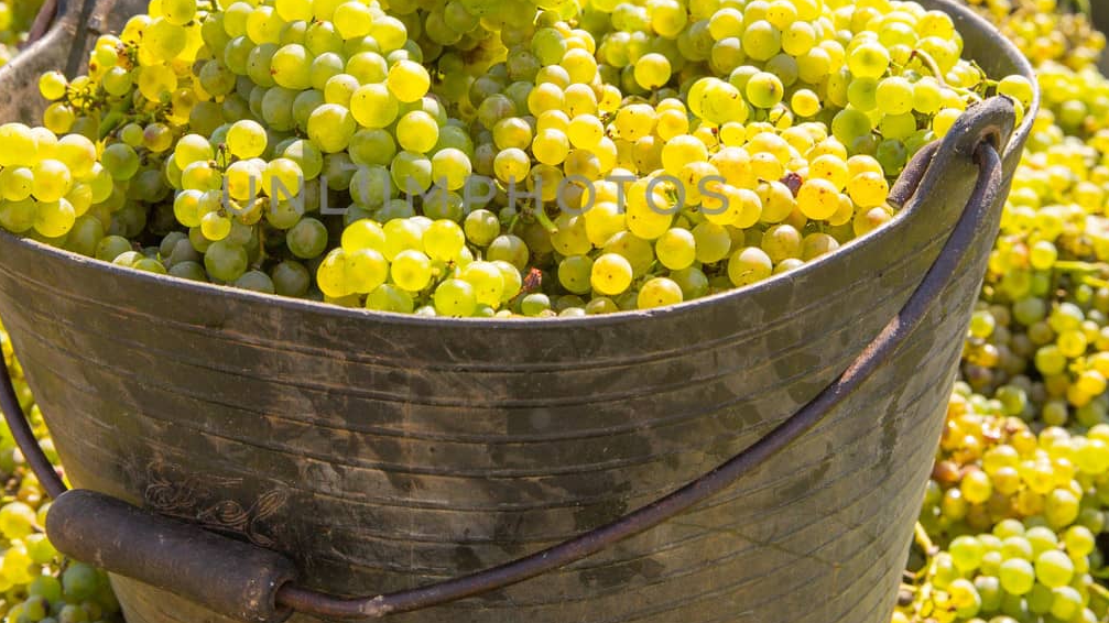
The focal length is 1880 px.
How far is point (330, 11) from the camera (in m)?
0.708
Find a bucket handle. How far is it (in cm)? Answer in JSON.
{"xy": [278, 582], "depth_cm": 63.0}
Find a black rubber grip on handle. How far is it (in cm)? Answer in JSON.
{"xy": [171, 555], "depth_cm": 64.3}
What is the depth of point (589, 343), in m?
0.585
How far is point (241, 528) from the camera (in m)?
0.653
